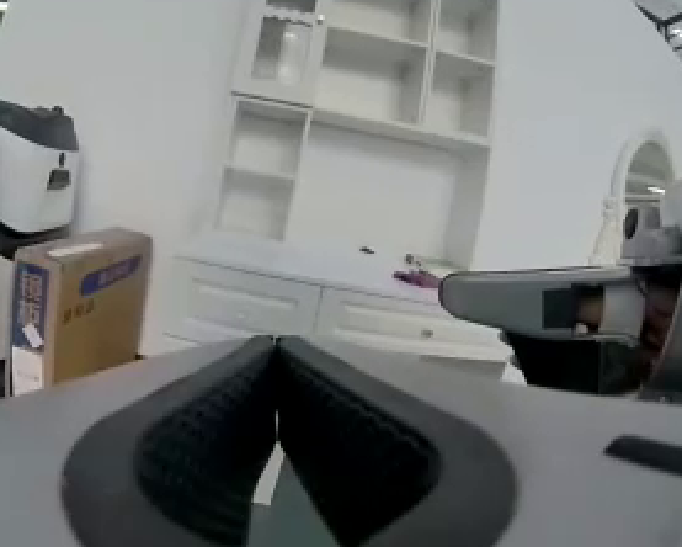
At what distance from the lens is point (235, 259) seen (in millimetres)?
943

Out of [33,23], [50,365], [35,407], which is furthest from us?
[33,23]

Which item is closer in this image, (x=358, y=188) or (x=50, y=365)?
(x=50, y=365)

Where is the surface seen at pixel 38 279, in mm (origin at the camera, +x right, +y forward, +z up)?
(-733, 754, -61)

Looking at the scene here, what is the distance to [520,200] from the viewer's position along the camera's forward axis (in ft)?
5.384

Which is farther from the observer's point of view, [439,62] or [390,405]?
[439,62]

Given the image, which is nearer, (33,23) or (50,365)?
(50,365)

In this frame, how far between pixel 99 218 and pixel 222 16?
101.6 cm

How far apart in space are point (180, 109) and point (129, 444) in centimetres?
152.0

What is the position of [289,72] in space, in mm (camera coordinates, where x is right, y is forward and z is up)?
(-162, 1125, 675)

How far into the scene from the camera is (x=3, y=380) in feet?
2.898

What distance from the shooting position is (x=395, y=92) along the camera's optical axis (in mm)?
1436

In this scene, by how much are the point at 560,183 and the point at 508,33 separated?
2.439 feet

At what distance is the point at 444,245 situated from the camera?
63.16 inches

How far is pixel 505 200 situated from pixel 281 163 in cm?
100.3

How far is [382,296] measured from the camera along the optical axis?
3.258ft

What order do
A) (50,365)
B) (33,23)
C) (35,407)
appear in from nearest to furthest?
1. (35,407)
2. (50,365)
3. (33,23)

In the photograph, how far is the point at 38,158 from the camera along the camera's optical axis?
2.828 ft

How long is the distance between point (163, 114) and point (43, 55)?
2.282 ft

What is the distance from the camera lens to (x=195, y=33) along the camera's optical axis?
1.218m

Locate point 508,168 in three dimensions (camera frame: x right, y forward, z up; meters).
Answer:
(0.760, 1.593, 0.430)

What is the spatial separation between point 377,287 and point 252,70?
2.692ft

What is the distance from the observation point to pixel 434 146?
1497 millimetres
